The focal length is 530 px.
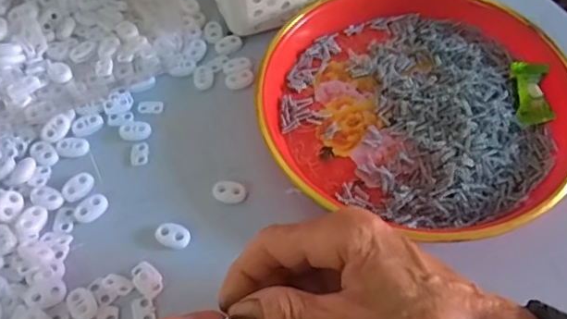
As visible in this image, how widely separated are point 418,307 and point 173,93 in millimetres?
250

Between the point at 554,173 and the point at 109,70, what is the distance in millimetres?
318

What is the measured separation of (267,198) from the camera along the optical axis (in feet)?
1.159

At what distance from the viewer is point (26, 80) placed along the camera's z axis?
38.2 centimetres

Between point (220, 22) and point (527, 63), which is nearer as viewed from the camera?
point (527, 63)

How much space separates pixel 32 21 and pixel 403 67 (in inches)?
11.23

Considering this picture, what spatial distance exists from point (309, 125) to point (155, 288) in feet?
0.499

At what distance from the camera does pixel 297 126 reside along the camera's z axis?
0.378 m

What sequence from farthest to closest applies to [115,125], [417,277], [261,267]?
[115,125] > [261,267] > [417,277]

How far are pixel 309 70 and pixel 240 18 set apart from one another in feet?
0.215

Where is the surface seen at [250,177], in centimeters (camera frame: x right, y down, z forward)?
(-2.3, 1.3, 36.3)

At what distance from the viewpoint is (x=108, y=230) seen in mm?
340

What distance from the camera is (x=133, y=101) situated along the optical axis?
39.5 centimetres

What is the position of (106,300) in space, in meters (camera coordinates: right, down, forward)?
(-0.104, 0.083, 0.313)

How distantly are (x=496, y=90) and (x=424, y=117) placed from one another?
2.19 inches

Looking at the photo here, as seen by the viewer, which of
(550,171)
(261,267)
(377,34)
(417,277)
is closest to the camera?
(417,277)

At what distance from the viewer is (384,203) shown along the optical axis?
1.121 feet

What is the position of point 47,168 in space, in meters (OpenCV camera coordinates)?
(-0.161, 0.006, 0.362)

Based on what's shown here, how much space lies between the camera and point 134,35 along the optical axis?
41.4cm

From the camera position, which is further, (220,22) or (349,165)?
(220,22)

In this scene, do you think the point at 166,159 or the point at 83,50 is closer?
the point at 166,159

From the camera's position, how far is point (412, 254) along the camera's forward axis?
0.789ft

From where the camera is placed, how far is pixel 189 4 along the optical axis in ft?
1.448
